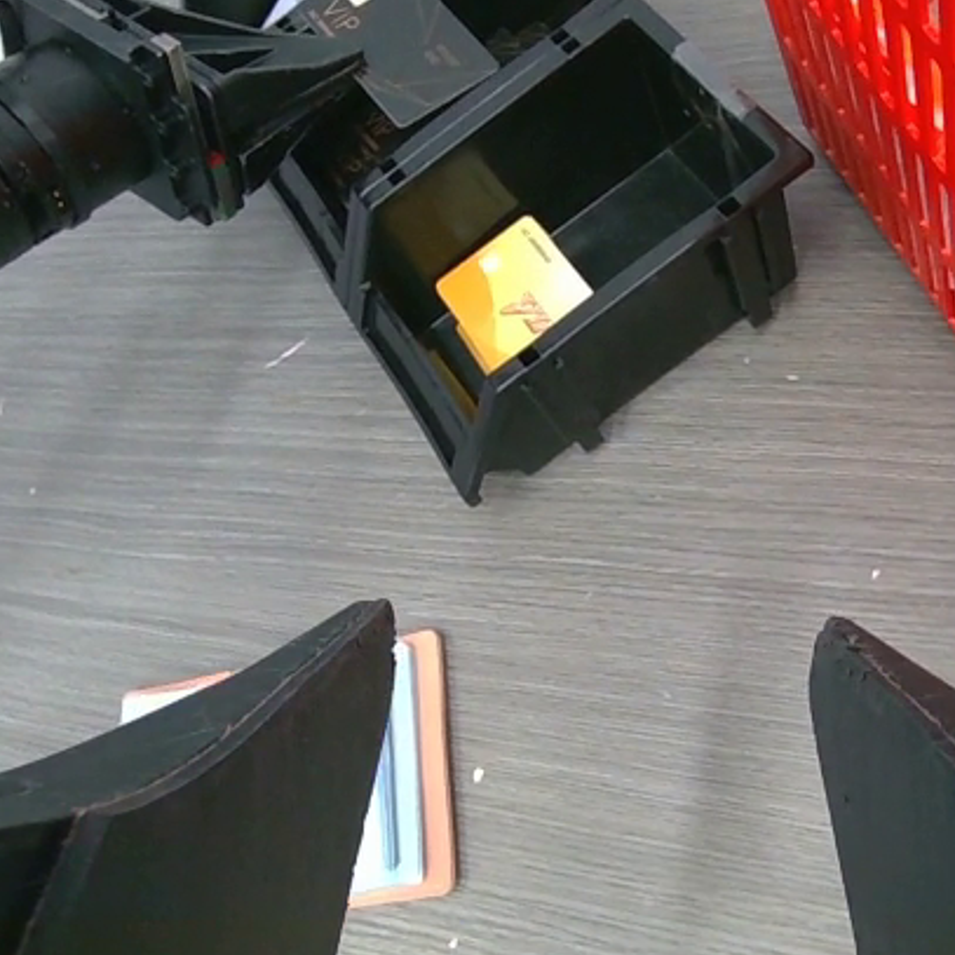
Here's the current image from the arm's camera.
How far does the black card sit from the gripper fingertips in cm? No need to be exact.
Approx. 35 cm.
